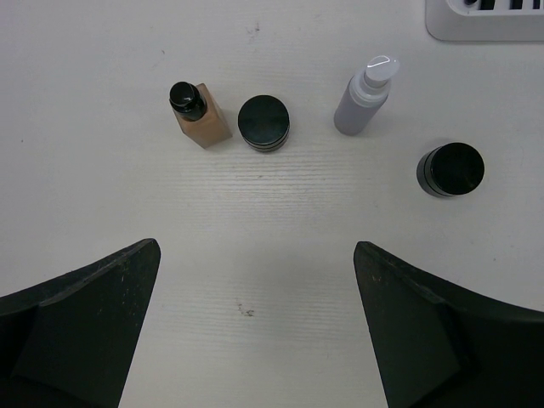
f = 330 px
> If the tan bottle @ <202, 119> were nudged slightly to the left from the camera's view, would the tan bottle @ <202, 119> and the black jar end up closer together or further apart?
Further apart
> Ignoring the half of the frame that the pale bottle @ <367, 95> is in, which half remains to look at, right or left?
Left
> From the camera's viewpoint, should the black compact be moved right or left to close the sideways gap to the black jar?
Right
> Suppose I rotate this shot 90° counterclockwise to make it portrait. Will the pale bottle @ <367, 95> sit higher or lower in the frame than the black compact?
Higher
